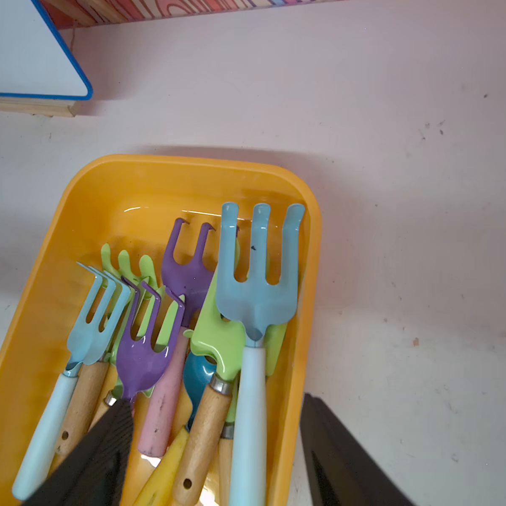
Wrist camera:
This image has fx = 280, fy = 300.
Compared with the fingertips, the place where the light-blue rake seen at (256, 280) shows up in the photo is higher.
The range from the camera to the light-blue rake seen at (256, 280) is 23 cm.
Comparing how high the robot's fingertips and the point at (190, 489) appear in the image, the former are higher.
